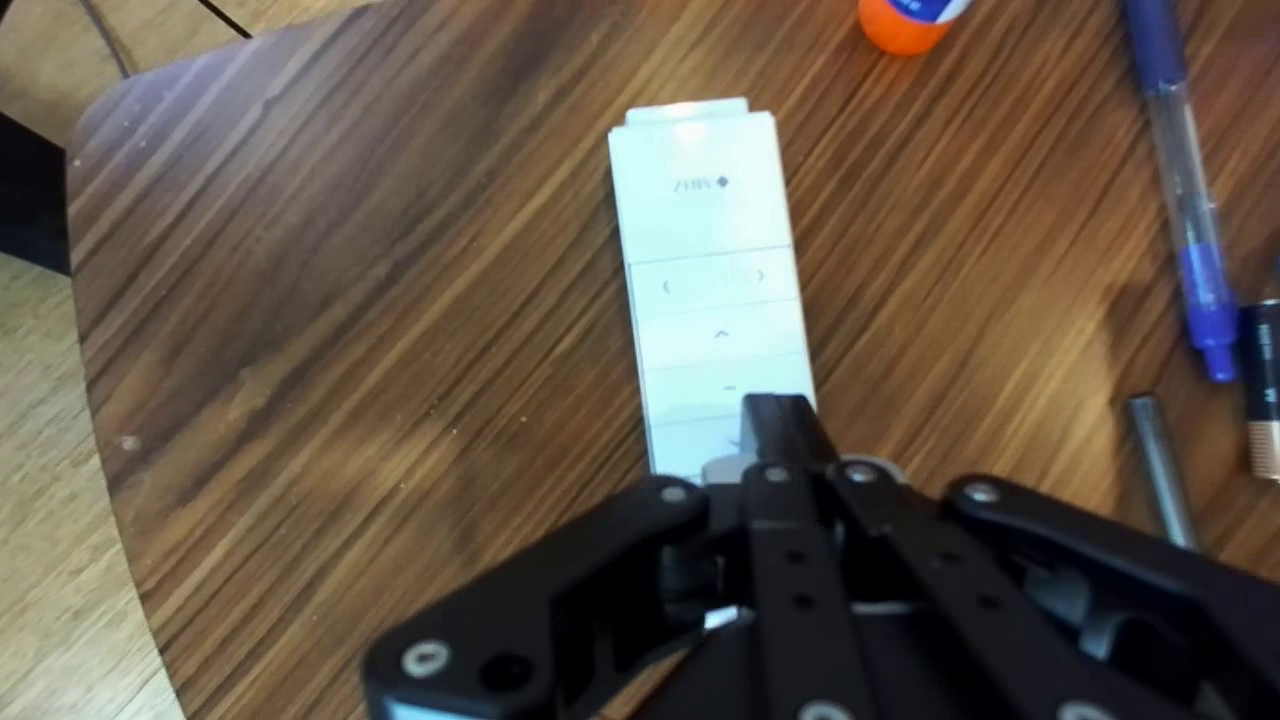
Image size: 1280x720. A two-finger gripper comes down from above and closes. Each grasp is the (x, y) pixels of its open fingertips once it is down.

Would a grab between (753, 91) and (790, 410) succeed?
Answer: Yes

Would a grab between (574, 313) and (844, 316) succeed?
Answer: Yes

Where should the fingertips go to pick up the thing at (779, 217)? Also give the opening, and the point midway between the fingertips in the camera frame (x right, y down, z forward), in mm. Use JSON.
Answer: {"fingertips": [[584, 294], [826, 268]], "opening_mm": 66, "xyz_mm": [17, -23, 198]}

